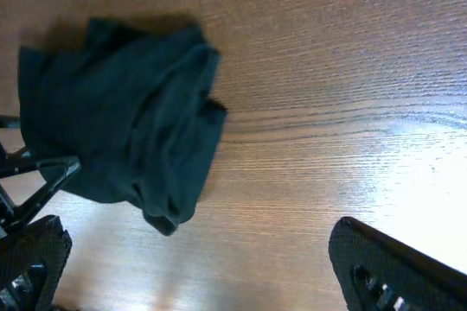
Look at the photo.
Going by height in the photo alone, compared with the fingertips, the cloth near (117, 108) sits higher.
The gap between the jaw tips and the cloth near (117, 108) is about 0.180 m.
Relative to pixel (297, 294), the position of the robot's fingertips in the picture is higher.
